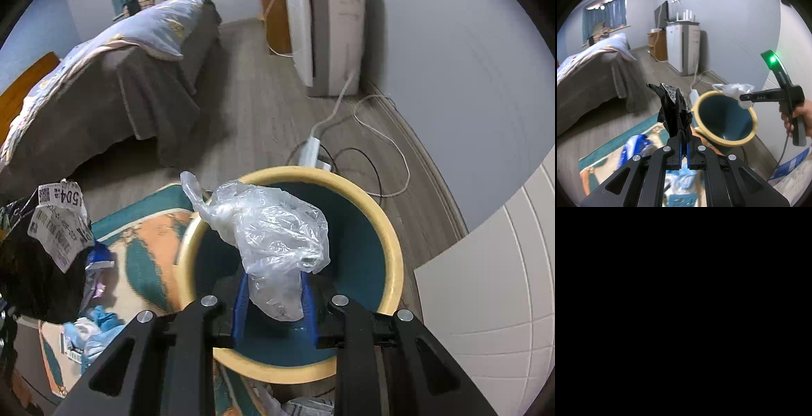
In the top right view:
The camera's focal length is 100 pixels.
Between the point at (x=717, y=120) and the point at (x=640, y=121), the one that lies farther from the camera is the point at (x=640, y=121).
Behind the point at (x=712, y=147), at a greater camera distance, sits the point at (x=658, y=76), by 787mm.
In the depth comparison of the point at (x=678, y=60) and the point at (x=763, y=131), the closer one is the point at (x=763, y=131).
